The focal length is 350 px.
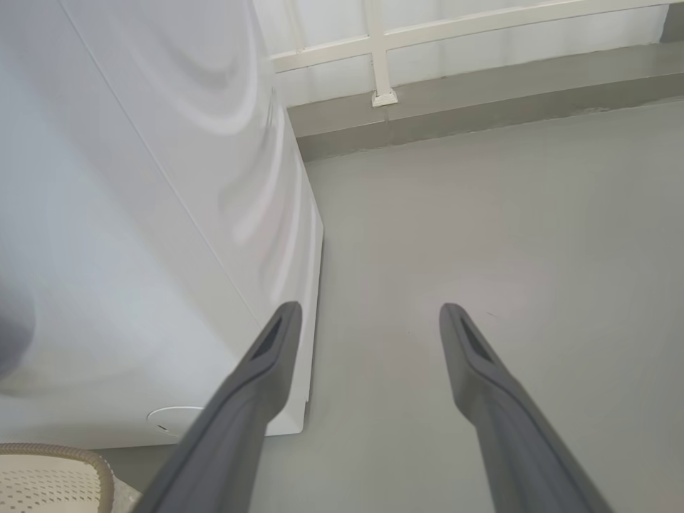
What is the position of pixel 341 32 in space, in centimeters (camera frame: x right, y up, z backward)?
(-0.2, 55.1, -84.4)

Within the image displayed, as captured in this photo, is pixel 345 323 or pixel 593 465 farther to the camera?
pixel 345 323

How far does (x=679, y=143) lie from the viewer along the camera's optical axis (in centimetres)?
70.7

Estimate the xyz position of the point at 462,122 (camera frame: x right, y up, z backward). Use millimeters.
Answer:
(321, 358, -909)

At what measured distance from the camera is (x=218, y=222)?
0.290 metres

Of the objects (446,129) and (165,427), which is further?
(446,129)

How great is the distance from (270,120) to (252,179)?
133 millimetres

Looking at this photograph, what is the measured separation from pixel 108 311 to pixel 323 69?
2.879 ft

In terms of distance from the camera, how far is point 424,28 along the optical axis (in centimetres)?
80.7

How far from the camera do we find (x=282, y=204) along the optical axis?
1.522 feet

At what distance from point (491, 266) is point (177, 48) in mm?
521

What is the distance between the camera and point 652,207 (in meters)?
0.590

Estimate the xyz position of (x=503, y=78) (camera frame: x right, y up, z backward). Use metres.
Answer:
(0.455, 0.505, -0.949)

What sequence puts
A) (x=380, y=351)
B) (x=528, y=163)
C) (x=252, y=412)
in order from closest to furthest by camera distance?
(x=252, y=412), (x=380, y=351), (x=528, y=163)

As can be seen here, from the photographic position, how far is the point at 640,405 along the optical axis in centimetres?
37.2

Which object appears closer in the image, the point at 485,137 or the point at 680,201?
the point at 680,201

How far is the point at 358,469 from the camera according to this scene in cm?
39.4

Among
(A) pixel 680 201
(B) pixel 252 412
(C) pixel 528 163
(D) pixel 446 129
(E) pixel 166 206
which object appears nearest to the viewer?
(B) pixel 252 412

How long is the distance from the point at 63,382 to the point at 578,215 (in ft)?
2.560

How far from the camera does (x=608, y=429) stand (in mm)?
363

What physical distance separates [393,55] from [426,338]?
81.5cm

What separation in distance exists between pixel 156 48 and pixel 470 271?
20.28 inches

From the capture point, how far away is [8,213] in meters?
0.191
